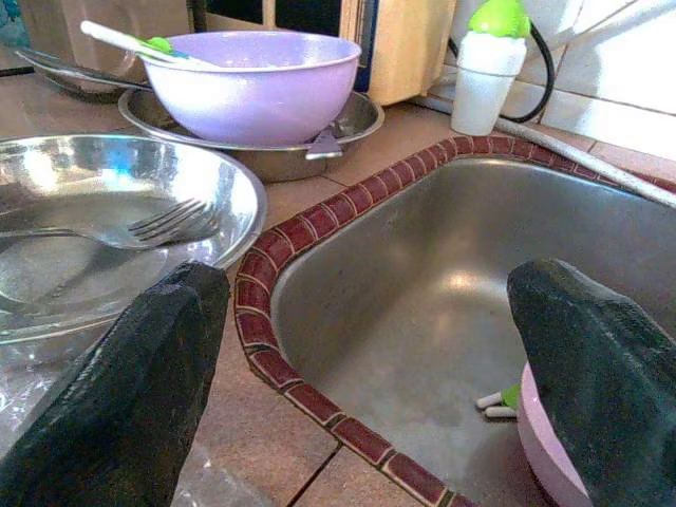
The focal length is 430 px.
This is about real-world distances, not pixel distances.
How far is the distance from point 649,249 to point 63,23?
0.484 m

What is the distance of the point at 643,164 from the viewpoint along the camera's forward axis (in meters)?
0.358

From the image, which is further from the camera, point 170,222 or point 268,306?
point 170,222

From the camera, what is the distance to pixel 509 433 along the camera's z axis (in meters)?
0.315

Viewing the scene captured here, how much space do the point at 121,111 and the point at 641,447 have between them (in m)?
0.288

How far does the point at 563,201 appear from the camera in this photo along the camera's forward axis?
0.351m

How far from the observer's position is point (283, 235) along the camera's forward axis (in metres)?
0.223

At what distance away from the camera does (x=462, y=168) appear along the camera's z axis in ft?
1.187

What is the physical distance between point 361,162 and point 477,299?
0.176 metres

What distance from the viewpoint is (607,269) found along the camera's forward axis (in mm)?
349

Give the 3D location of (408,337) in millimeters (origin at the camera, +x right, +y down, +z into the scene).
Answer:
(60, 77, 359)

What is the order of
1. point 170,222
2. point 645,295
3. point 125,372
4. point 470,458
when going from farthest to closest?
point 645,295 → point 470,458 → point 170,222 → point 125,372

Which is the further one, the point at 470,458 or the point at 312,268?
the point at 470,458

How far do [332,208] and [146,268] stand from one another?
10.9 cm

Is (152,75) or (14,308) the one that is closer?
(14,308)

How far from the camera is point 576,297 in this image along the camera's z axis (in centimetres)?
7.6

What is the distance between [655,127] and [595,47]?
8.9cm

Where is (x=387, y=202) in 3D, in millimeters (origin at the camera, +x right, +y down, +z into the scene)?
(34, -30, 291)

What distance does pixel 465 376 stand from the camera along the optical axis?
0.344 metres

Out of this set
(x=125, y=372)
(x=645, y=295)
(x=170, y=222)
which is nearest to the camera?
(x=125, y=372)

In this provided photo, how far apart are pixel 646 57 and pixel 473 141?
160 millimetres

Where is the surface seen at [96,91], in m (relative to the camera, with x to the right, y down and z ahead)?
(-0.200, -0.129, 0.351)

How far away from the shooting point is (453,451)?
302 millimetres
